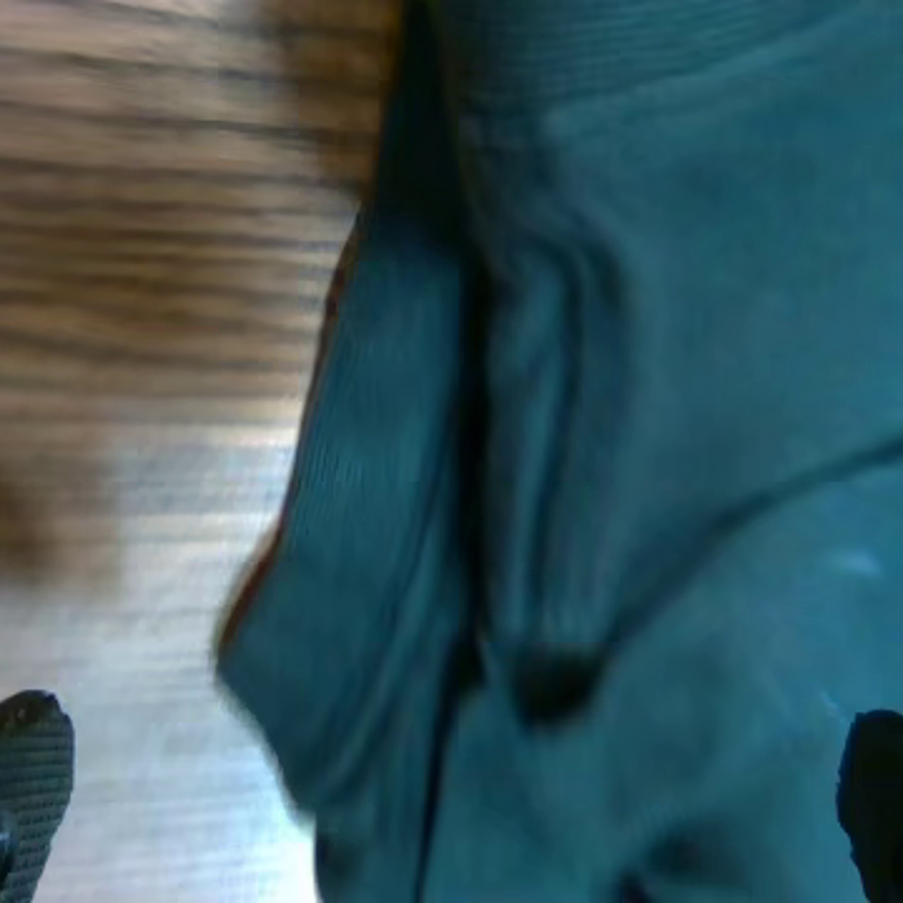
claw alignment to the cloth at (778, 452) (inches; count left and up as positive): [-2, 1]
